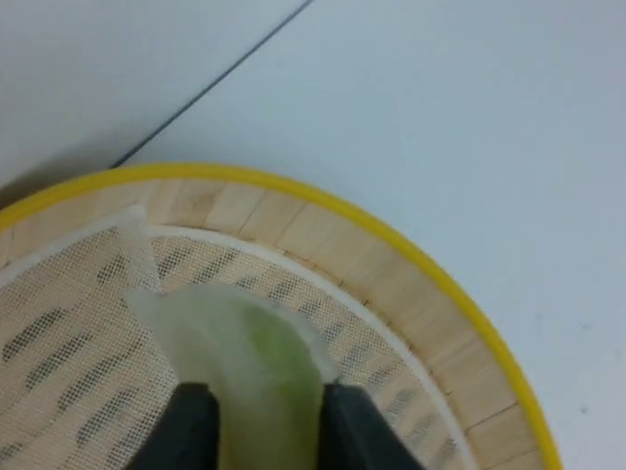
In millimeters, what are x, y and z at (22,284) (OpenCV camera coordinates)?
(-106, 18, 289)

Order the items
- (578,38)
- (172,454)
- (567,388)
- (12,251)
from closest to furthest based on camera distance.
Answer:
(172,454), (12,251), (567,388), (578,38)

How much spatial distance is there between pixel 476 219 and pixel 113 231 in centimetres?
23.3

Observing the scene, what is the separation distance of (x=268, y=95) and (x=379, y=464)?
0.383 m

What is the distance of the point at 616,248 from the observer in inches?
19.92

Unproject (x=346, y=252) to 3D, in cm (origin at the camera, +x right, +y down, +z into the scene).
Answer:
(1.3, 0.7, 32.8)

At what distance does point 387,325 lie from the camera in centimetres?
34.1

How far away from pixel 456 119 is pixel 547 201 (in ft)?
0.243

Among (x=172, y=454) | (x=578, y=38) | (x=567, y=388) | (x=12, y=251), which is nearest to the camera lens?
(x=172, y=454)

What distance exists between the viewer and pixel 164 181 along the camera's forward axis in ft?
0.973

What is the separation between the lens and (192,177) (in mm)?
299

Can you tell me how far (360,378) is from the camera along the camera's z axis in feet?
1.067

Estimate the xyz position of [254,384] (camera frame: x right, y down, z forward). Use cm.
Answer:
(-0.9, 2.2, 12.0)

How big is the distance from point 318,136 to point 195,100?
7.5 centimetres

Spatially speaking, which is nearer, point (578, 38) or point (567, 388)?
point (567, 388)

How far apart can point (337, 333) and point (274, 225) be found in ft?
0.171

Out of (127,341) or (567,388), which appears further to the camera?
(567,388)

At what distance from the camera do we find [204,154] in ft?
1.364

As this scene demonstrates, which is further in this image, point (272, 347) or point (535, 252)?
point (535, 252)

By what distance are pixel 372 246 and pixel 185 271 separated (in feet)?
0.246

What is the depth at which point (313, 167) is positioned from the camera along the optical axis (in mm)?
443

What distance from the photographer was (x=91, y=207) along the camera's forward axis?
0.294 m

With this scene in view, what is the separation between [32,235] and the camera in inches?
11.22
